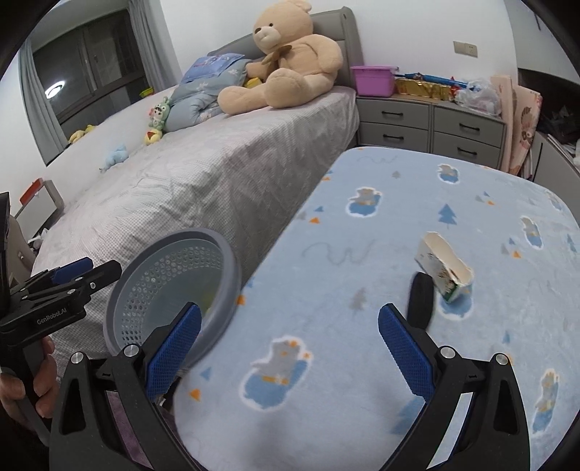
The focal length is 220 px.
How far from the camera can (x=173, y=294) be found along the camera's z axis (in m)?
0.42

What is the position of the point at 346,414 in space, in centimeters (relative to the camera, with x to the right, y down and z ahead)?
(5.1, 15.7, 15.4)

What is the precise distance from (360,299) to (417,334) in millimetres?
164

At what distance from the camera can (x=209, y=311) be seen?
0.24 metres

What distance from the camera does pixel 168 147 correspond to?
883 mm

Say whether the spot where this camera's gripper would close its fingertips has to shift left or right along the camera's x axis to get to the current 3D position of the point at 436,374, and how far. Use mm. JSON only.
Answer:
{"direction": "right", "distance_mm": 52}

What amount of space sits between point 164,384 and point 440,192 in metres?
0.45

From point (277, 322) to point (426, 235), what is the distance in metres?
0.20

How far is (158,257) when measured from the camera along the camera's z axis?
0.38 m

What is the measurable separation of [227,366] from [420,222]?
12.95 inches

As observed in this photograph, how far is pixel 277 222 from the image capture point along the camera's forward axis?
78.1 centimetres

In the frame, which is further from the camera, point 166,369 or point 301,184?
point 301,184

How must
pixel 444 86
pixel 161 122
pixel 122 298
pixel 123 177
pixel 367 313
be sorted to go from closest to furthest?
pixel 367 313, pixel 122 298, pixel 123 177, pixel 444 86, pixel 161 122

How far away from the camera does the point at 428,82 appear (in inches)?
35.37

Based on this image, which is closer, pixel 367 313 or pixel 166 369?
pixel 166 369

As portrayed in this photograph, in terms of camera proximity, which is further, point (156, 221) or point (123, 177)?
point (123, 177)

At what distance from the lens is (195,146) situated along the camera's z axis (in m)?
0.66

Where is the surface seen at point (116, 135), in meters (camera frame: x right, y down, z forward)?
(-1.392, -0.854, 1.212)

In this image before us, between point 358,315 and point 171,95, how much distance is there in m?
1.86

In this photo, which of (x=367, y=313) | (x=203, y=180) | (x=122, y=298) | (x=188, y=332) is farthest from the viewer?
(x=203, y=180)

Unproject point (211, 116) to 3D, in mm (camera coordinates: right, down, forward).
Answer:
(-522, -827, 1230)

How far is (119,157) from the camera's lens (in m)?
1.18

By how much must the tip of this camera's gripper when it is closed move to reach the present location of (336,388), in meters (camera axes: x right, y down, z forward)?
(0.043, 0.102, 0.047)

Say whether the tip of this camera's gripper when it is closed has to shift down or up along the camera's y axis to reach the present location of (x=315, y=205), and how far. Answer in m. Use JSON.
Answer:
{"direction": "up", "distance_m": 0.101}

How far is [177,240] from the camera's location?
1.249 ft

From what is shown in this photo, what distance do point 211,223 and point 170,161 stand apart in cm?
28.1

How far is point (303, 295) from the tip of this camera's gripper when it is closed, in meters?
0.14
